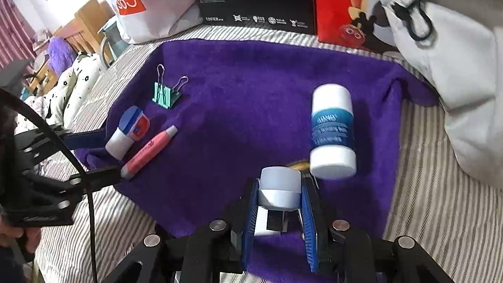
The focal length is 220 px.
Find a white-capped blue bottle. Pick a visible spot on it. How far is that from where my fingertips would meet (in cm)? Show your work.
Where the fingertips would meet: at (281, 187), depth: about 12.9 cm
White-capped blue bottle: at (332, 155), depth: about 15.0 cm
Ahead = object depth - fingertip depth = 15.0 - 12.9 = 2.1 cm
Right of the fingertips: about 3.7 cm
Down from the fingertips: about -1.7 cm
Straight-line distance = sqrt(ahead^2 + right^2 + down^2) = sqrt(2.1^2 + 3.7^2 + (-1.7)^2) = 4.6 cm
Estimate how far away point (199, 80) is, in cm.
26.6
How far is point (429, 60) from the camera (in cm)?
12.5
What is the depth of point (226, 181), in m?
0.188
